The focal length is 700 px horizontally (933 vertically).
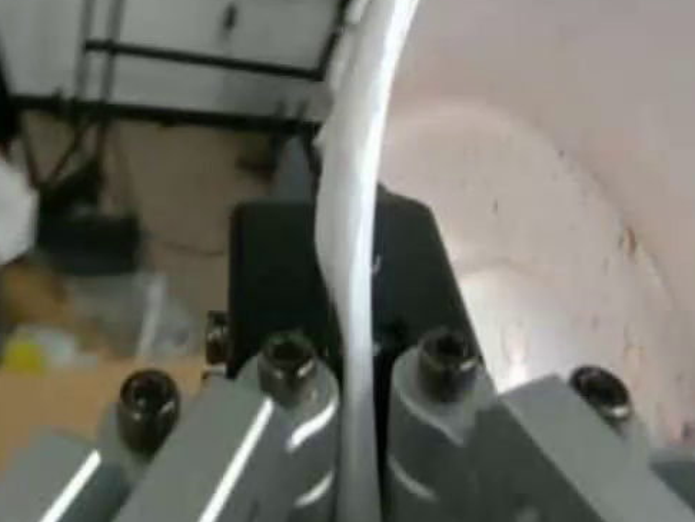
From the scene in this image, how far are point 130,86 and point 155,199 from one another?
0.561m

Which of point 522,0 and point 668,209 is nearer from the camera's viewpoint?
point 522,0

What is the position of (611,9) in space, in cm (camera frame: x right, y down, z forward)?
(8.3, -6.1, 22.9)

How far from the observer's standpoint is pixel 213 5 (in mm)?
3010

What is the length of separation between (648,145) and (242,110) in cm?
313.2

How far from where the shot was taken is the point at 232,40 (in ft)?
10.287

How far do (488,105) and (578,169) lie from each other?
3.8 centimetres

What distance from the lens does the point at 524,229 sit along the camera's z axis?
0.782 feet

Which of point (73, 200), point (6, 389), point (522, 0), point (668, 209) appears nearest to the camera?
point (522, 0)

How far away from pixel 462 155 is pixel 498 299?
0.036 meters

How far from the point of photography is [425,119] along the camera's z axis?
22.5 cm

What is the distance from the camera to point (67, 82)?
2.796 m

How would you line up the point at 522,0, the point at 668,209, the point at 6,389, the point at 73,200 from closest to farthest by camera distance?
the point at 522,0 < the point at 668,209 < the point at 6,389 < the point at 73,200

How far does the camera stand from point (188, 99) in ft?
10.167

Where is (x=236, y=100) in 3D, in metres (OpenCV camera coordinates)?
(-0.527, -0.574, 3.240)

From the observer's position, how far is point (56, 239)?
1.911 meters

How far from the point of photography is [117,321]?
1.790 meters

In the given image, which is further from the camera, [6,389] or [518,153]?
[6,389]

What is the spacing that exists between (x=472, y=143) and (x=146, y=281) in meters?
1.814

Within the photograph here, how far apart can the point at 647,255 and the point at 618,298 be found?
0.062 ft

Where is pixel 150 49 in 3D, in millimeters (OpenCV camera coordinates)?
(-830, -673, 2825)

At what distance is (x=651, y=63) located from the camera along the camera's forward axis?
9.33 inches
